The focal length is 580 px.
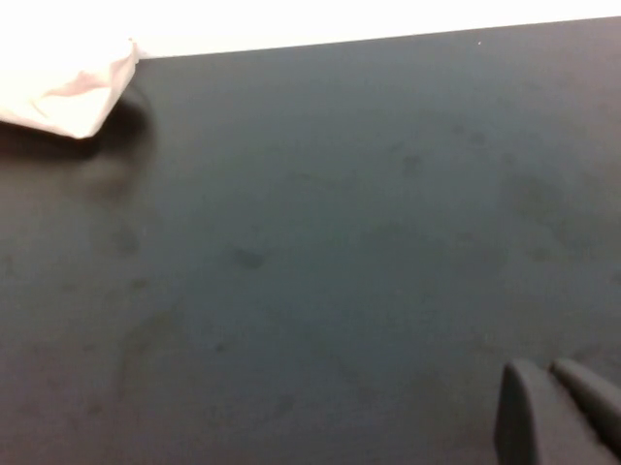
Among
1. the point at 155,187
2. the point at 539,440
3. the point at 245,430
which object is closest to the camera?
the point at 539,440

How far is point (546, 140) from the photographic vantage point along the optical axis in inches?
14.63

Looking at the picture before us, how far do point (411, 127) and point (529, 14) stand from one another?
0.207 metres

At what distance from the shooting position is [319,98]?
0.402 m

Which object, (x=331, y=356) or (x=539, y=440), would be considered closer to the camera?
(x=539, y=440)

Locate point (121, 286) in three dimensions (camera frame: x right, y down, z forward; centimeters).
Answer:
(-8.5, 2.2, 27.6)

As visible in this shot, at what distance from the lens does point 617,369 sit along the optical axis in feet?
0.822

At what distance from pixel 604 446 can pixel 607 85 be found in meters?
0.411

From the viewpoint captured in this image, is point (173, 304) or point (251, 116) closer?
point (173, 304)

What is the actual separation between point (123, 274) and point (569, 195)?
0.246 metres

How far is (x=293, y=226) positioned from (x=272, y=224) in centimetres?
1.1

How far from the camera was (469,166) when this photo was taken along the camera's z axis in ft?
1.150

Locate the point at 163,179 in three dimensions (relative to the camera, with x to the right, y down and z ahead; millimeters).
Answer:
(-79, -34, 333)

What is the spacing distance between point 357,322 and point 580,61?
0.315 m

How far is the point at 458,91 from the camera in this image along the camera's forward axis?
412 mm

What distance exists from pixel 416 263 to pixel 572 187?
0.383 feet

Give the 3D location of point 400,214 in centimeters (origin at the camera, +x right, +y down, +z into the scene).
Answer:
(5.3, -1.3, 31.8)

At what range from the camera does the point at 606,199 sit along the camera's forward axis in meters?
0.332

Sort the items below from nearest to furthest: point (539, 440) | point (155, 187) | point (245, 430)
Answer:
point (539, 440), point (245, 430), point (155, 187)

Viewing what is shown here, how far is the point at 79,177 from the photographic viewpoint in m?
0.331

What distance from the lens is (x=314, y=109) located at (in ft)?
1.280

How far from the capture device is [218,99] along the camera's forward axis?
1.302 feet
